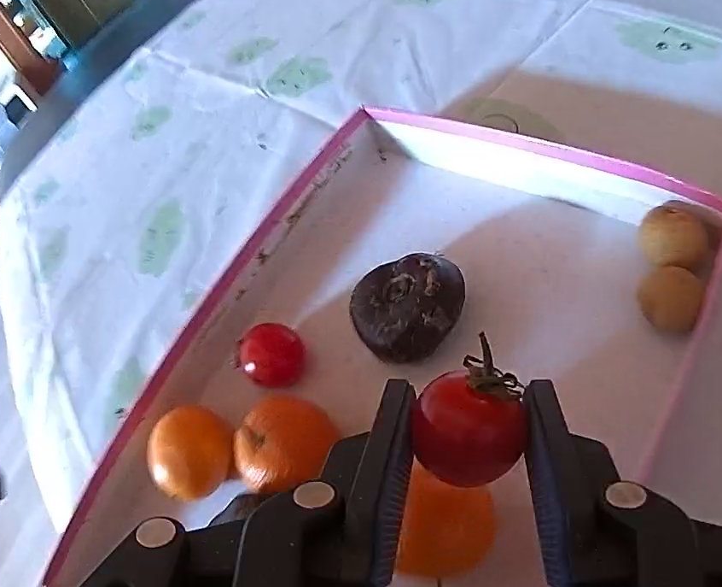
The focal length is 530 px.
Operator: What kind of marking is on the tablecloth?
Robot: Scattered pale green patches
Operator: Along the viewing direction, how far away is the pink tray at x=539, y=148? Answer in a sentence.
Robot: Measured from the camera, the pink tray at x=539, y=148 is 20.1 cm away.
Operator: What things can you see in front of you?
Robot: I can see my gripper, red tomatoes, orange fruits, a dark wrinkled vegetable and small tan round items in a pink-rimmed box on a covered table.
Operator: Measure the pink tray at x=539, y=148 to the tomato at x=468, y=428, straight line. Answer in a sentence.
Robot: From the pink tray at x=539, y=148 to the tomato at x=468, y=428 it is 14.0 cm.
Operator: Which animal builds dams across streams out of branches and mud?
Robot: The beaver
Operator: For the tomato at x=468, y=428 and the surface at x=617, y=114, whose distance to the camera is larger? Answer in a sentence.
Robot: Of the tomato at x=468, y=428 and the surface at x=617, y=114, the more remote from the camera is the surface at x=617, y=114.
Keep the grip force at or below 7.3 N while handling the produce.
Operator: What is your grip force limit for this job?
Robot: 7.3 N
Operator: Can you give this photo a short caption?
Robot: Gripper picking up a small tomato
